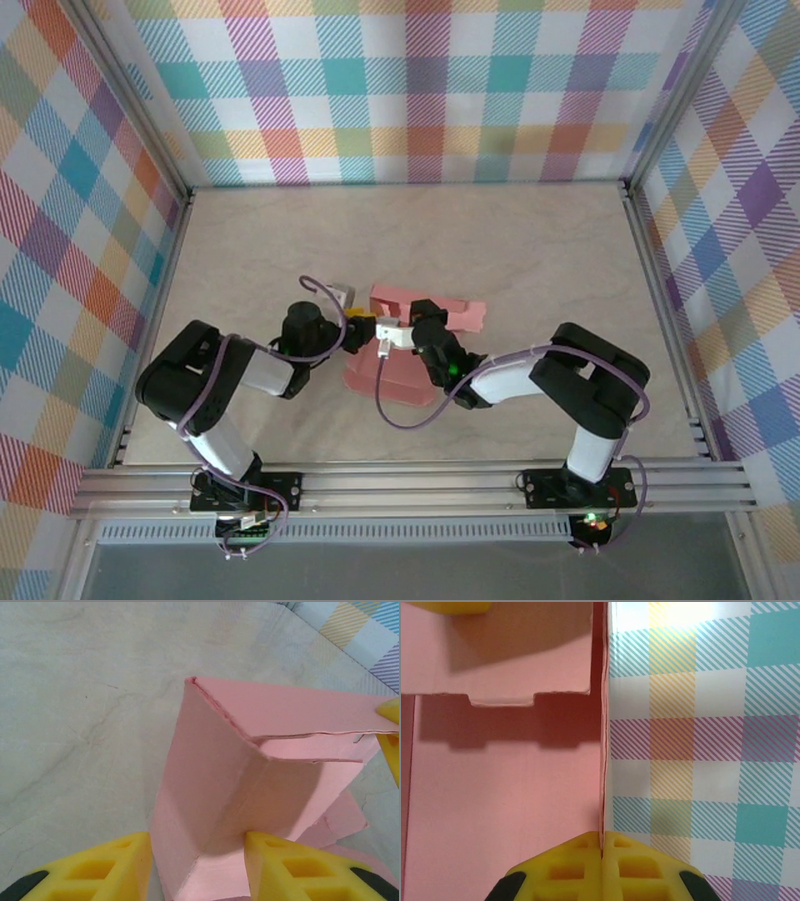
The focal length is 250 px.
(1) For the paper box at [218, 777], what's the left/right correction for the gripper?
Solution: Right by 0.6cm
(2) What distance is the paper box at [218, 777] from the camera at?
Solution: 7.6cm
